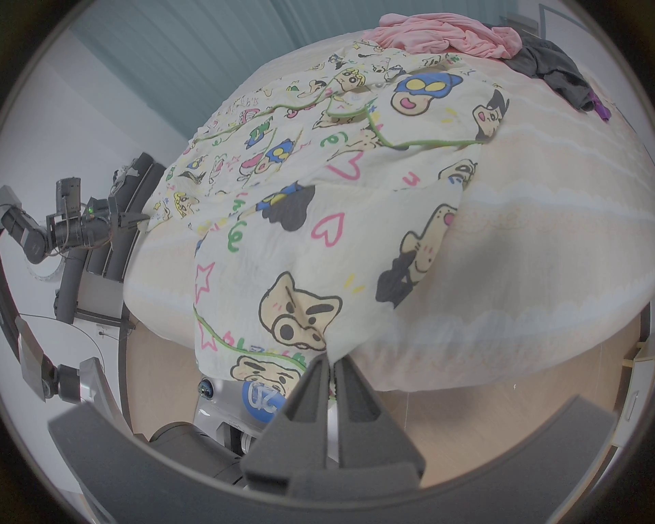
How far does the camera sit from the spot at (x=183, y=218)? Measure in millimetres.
Roughly 174mm from the viewpoint.

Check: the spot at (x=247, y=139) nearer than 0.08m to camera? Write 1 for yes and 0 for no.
0

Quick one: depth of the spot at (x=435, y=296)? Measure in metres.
It's 0.076m away.

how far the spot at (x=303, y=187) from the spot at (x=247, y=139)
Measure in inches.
I'd say 7.2in.

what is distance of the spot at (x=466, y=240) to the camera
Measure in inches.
Roughly 3.0in from the viewpoint.

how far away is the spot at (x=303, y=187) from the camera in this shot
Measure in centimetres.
10.1cm from the camera.

